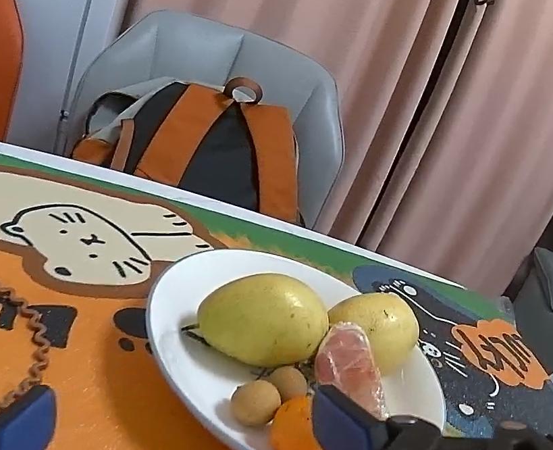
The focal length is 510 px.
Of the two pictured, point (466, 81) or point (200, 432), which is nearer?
point (200, 432)

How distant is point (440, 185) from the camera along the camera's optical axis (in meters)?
1.769

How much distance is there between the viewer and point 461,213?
73.00 inches

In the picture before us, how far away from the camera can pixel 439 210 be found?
182.3cm

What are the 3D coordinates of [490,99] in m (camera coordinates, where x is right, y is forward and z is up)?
(0.774, 1.642, 0.451)

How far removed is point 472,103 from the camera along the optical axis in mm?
1638

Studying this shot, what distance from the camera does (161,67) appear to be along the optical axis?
0.848 m

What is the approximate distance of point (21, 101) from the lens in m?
0.980

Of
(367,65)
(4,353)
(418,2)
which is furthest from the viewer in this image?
(367,65)

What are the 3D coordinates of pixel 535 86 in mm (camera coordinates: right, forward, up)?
(983, 1655, 524)

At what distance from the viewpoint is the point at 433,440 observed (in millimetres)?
91

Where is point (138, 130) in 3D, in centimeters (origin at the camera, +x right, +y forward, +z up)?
(-20.6, 73.8, 14.6)

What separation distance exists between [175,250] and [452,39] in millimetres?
1490

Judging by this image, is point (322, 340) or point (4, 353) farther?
point (322, 340)

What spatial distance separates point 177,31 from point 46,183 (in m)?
0.533

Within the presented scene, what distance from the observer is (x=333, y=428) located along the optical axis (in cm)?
12.3

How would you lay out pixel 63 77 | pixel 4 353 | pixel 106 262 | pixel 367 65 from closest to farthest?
pixel 4 353, pixel 106 262, pixel 63 77, pixel 367 65

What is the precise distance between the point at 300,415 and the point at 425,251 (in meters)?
1.753

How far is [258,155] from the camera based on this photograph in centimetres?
78.8

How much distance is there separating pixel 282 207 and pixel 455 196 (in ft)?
4.044

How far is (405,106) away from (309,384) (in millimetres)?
1459

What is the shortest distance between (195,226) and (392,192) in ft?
4.564

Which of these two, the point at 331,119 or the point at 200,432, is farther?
the point at 331,119
